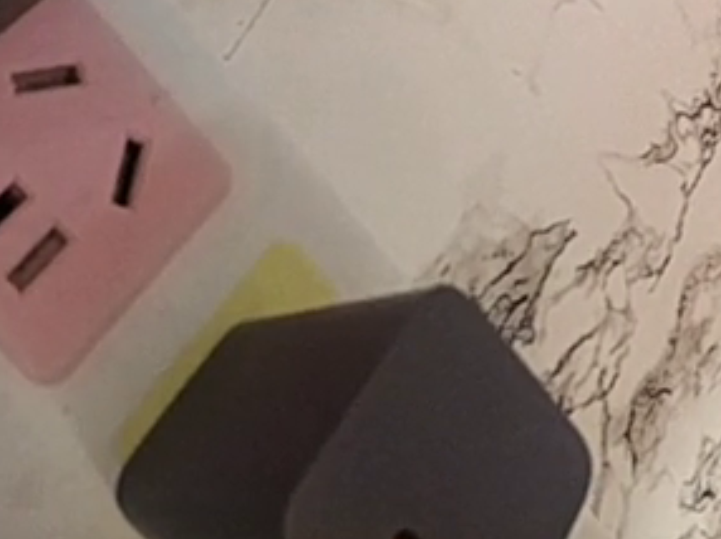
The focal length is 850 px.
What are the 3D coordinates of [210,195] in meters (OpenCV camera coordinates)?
(-0.017, -0.008, 0.096)

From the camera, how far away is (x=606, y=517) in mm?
184

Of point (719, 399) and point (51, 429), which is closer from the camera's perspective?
point (51, 429)

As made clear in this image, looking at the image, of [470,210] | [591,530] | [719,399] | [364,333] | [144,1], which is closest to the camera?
[364,333]

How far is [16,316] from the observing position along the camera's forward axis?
0.260 ft

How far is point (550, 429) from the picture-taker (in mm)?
75

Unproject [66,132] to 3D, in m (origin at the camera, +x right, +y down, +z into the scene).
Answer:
(-0.031, -0.014, 0.085)

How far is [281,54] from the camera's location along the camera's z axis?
14.3 centimetres

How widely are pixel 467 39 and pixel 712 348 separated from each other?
115 mm

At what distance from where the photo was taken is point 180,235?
0.093 metres

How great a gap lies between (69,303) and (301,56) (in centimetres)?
7.7

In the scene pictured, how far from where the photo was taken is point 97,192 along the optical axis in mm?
87

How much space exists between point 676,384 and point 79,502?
17.0 centimetres

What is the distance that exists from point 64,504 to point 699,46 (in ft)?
0.766

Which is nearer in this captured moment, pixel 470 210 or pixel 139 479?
pixel 139 479

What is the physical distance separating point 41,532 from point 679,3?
236 millimetres

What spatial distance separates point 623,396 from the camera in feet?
0.634

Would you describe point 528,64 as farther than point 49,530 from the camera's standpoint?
Yes

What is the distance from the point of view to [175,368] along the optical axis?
0.294ft

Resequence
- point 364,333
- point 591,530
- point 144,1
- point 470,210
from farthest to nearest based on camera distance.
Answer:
point 470,210 > point 591,530 > point 144,1 > point 364,333

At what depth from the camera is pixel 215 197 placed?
0.096 meters

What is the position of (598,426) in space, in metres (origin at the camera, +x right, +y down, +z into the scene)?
(0.054, 0.036, 0.186)
